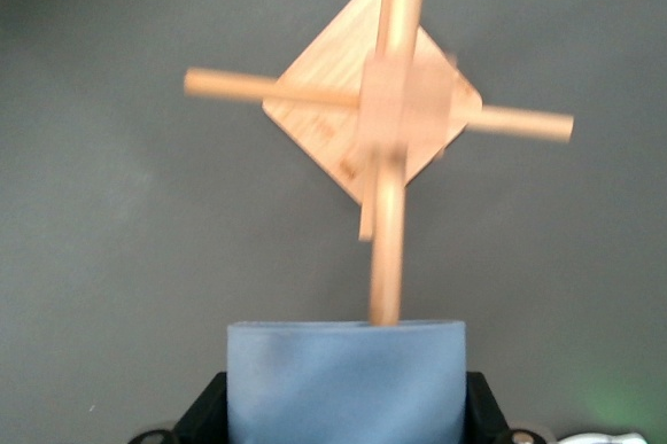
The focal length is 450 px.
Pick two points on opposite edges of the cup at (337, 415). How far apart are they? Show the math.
Real size ≈ 6.8 cm
Endpoints: (227, 415), (464, 415)
Size in pixels = 464 - 227 = 237 px
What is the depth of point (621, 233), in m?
0.488
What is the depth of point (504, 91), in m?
0.443
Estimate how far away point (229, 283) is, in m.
0.491
